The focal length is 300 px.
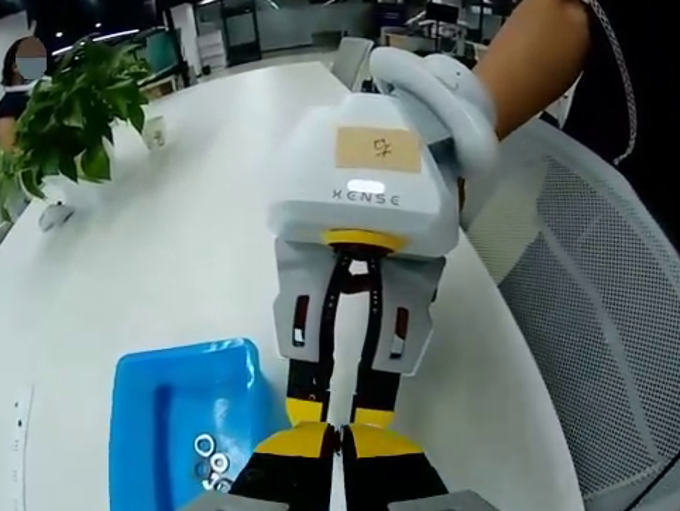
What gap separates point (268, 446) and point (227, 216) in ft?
1.128

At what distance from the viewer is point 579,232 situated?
23.4 cm

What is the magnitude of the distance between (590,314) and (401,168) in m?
0.275

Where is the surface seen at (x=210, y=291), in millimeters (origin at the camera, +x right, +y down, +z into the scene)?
(-134, 35, 288)

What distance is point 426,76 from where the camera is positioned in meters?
0.083

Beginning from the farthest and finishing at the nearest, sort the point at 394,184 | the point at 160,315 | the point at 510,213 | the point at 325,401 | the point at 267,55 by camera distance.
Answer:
the point at 267,55
the point at 510,213
the point at 160,315
the point at 325,401
the point at 394,184

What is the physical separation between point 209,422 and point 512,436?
242 millimetres

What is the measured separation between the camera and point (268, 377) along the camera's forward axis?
222 millimetres

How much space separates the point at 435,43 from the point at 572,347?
548.6cm

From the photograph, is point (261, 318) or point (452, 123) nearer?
point (452, 123)

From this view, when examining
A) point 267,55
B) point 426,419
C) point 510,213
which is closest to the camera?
point 426,419

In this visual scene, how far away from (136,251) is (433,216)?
0.402 metres

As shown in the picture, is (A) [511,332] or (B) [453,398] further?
(A) [511,332]

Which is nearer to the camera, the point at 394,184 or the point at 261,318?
the point at 394,184

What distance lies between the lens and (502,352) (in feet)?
0.741

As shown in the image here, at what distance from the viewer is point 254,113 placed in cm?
69.6

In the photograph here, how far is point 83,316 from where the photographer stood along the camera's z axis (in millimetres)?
267

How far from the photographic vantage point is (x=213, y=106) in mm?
832

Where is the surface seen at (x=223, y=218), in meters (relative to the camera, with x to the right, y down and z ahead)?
(-0.154, -0.053, 0.375)

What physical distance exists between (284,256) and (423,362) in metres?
0.152

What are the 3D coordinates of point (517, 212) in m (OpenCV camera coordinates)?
(0.213, -0.057, 0.312)

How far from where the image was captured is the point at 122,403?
0.155 m

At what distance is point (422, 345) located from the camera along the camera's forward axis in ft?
0.465
